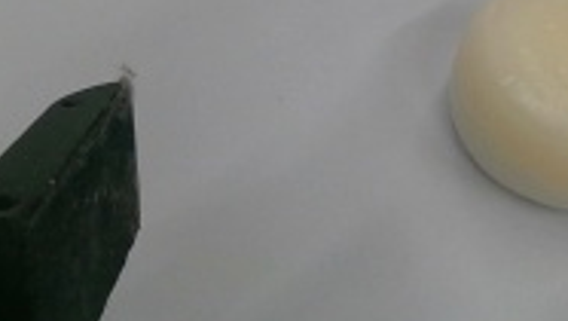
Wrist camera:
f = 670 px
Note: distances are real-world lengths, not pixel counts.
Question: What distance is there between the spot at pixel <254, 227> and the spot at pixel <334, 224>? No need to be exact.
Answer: 2 centimeters

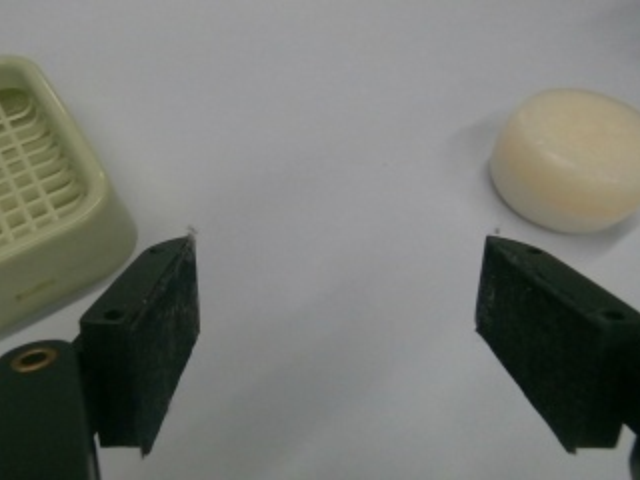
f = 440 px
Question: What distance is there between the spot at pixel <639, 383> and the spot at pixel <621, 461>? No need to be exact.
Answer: 10 centimeters

